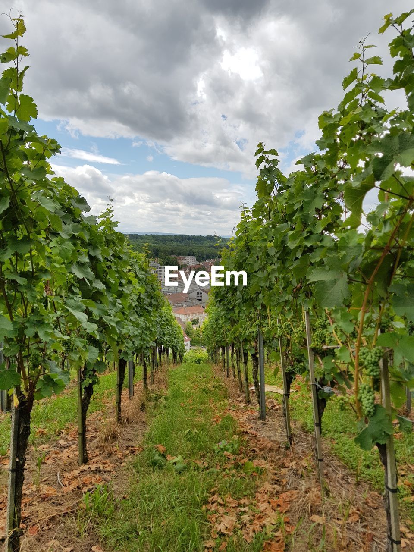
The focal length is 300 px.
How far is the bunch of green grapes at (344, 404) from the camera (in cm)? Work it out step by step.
Edges: (336, 403), (351, 403)
Actual size: about 9.2 cm
Size in pixels = 351 - 336 = 15 px
Depth = focal length * actual size / size in pixels = 300 * 9.2 / 15 = 184.0 cm
